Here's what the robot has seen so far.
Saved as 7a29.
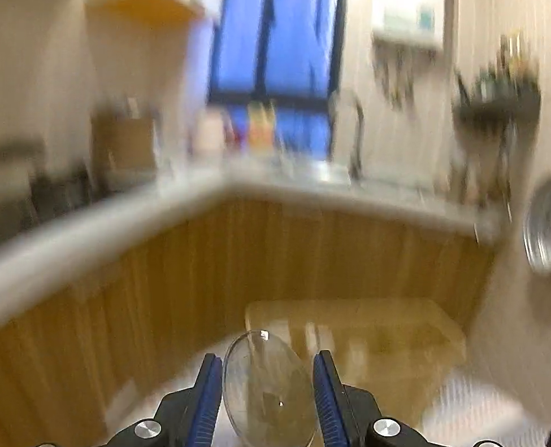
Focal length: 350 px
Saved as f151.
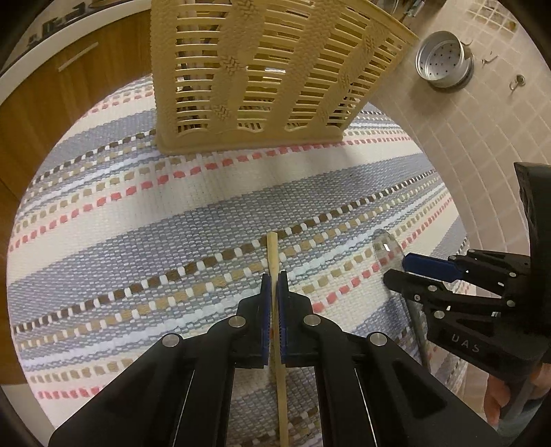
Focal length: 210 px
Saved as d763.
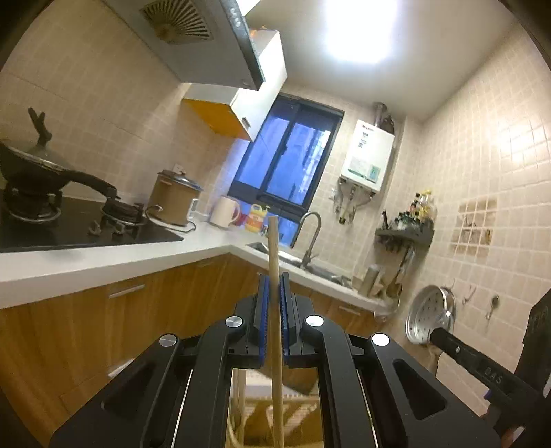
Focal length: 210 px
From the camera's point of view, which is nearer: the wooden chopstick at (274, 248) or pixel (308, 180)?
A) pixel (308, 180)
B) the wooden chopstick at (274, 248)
B

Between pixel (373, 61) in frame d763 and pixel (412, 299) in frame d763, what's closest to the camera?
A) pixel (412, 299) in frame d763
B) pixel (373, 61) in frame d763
A

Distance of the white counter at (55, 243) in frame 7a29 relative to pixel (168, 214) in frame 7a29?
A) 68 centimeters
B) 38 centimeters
B

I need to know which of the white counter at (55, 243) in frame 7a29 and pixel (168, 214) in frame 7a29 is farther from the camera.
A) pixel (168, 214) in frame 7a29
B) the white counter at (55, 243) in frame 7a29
A

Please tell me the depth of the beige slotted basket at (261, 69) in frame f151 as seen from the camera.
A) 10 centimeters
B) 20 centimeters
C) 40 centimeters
A

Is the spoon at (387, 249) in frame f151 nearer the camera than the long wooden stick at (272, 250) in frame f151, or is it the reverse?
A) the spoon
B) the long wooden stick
B

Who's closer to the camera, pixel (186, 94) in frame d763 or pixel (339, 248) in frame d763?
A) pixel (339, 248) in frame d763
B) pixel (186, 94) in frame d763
B

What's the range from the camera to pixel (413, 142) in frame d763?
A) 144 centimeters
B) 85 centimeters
A

